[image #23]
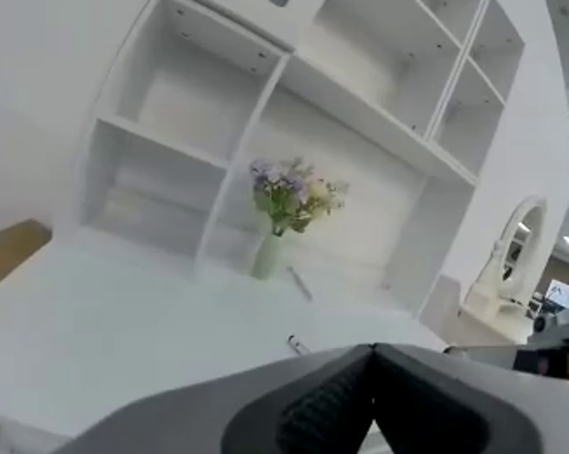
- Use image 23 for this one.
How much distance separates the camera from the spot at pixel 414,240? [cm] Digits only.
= 90.8
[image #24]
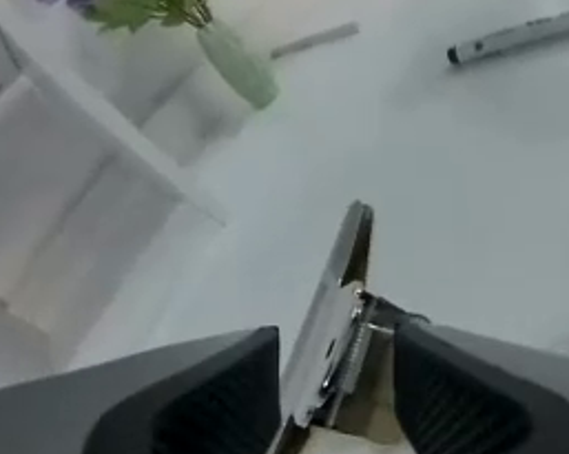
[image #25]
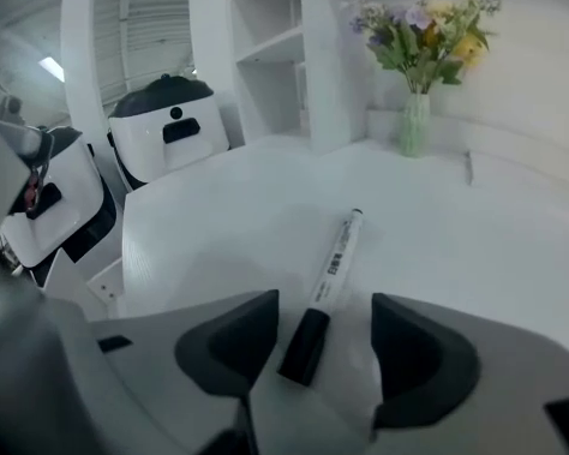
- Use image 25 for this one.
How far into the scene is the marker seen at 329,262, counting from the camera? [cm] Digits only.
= 12.7
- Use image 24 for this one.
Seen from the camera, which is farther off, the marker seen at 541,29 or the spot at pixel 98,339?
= spot at pixel 98,339
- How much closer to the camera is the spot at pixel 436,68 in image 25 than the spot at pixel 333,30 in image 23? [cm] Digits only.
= 52.3
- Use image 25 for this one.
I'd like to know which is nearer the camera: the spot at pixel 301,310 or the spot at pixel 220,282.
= spot at pixel 301,310
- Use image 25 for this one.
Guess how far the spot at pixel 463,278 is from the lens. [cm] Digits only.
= 9.5
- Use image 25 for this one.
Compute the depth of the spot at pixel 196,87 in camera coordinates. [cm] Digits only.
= 68.5
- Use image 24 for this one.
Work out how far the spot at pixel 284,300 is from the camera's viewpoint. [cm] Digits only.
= 21.2
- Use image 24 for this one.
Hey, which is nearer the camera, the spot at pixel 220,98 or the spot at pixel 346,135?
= spot at pixel 346,135
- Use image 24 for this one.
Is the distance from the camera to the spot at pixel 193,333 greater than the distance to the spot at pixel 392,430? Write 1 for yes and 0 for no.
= 1
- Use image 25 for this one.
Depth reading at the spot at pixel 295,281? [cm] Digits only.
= 13.6
